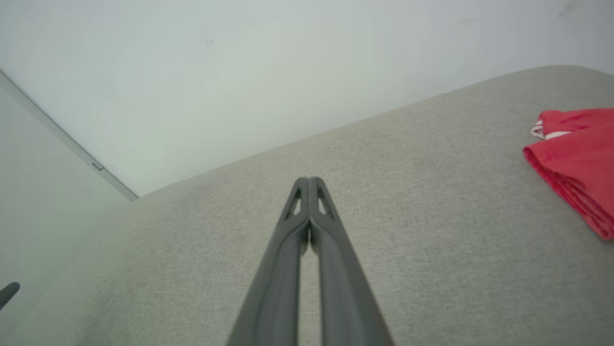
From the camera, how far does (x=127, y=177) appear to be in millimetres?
886

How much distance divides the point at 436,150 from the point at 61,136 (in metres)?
1.101

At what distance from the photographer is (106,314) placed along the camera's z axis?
12.49 inches

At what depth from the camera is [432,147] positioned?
0.308 meters

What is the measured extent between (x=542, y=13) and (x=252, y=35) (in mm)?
627

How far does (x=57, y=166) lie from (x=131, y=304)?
0.734 metres

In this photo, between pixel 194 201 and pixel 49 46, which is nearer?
pixel 194 201

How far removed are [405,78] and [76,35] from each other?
85.4 centimetres

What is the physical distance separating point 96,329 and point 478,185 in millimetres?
517

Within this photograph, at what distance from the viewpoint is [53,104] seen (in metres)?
0.712

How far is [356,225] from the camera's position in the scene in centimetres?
25.7

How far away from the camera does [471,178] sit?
0.808 ft

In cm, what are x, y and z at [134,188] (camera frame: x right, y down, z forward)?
(-68.9, 7.1, 92.6)

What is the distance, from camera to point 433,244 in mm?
211

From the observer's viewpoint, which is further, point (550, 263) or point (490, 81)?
point (490, 81)

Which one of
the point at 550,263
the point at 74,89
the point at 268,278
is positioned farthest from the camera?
the point at 74,89

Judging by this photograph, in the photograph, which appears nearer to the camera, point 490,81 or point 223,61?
point 490,81

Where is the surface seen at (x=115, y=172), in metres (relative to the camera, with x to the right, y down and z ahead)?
(-0.727, 0.007, 0.876)

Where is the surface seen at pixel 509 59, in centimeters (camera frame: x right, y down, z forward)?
(46.4, -25.3, 51.2)

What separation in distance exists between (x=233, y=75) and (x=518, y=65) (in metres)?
0.684

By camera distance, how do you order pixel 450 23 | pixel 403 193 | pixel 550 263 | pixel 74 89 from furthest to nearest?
1. pixel 74 89
2. pixel 450 23
3. pixel 403 193
4. pixel 550 263

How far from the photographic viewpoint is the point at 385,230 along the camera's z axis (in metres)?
0.239

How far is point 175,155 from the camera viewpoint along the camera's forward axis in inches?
31.23
